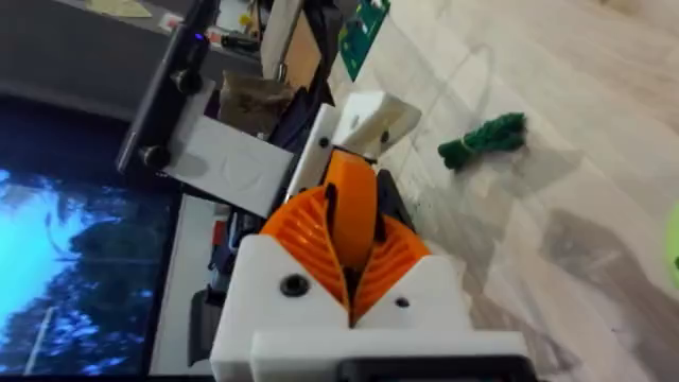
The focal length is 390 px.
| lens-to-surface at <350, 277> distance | 6.6 inches |
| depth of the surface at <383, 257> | 6.4 inches |
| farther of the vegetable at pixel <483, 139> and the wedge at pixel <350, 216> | the vegetable |
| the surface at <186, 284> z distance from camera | 131.5 inches |
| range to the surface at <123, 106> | 109.6 inches |
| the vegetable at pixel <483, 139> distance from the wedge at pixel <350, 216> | 9.1 inches |
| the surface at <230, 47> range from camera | 121.4 inches |
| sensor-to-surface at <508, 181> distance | 13.9 inches |
